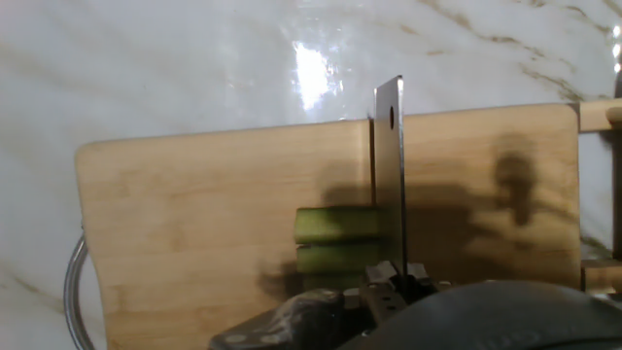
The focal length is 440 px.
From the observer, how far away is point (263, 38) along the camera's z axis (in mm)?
306

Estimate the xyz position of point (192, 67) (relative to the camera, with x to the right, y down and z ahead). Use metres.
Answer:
(-0.087, -0.077, 0.309)

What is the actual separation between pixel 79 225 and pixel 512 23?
33.6 cm

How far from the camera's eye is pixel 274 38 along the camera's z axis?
0.306 meters

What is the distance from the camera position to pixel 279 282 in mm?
303

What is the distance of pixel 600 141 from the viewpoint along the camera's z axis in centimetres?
30.9

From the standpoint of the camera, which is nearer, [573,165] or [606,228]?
[573,165]

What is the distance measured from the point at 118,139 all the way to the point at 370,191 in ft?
0.573

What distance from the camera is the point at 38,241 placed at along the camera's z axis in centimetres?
32.1

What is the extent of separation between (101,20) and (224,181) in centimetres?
14.1

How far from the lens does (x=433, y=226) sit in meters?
0.298

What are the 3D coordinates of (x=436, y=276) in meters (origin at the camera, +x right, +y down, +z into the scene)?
(0.082, 0.067, 0.301)

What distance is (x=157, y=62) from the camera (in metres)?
0.308

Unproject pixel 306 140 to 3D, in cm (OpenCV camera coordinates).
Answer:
(-0.7, -2.5, 29.3)

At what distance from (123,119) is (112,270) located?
0.347ft

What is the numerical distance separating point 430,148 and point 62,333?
29.8 centimetres

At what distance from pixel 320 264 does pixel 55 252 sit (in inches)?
7.66

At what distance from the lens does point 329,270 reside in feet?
0.949

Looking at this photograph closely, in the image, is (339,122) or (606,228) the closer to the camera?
(339,122)

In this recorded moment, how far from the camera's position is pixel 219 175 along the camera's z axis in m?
0.296
